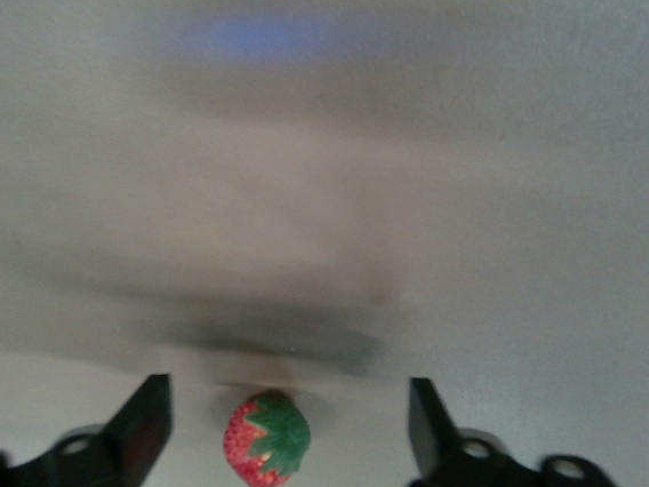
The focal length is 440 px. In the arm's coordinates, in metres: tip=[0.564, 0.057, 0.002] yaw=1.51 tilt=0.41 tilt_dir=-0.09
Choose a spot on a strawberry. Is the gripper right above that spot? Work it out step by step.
Strawberry: at (267, 432)
Spot straight below the gripper: (294, 378)
Offset right in the picture ≈ -0.009 m
Offset up in the picture ≈ -0.011 m
Picture right, in the arm's axes = (cos(yaw), sin(yaw)) = (cos(1.51), sin(1.51)) = (0.061, 0.998)
Picture up, in the arm's axes = (-sin(yaw), cos(yaw)) = (-0.998, 0.061)
Move = offset right * picture right + offset up * picture up = -0.009 * (0.061, 0.998) + (-0.011) * (-0.998, 0.061) = (0.010, -0.010) m
Target = tip + move = (0.564, 0.057) + (0.010, -0.010) = (0.574, 0.047) m
Length of the move = sqrt(0.010^2 + (-0.010)^2) = 0.014 m
Lined up (within 0.02 m)? 0.014 < 0.02, so yes
